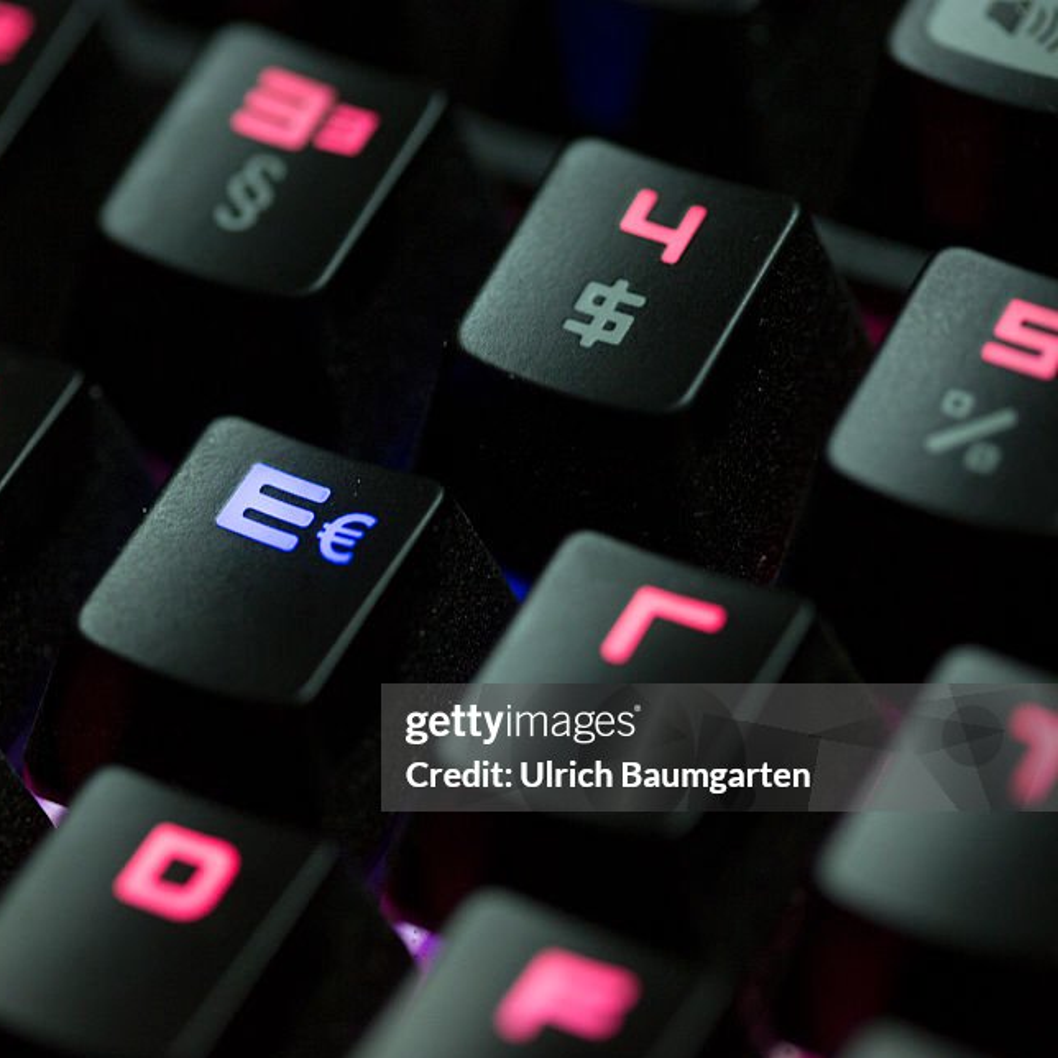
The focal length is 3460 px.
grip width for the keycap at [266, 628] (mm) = 17
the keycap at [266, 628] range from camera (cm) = 14.4
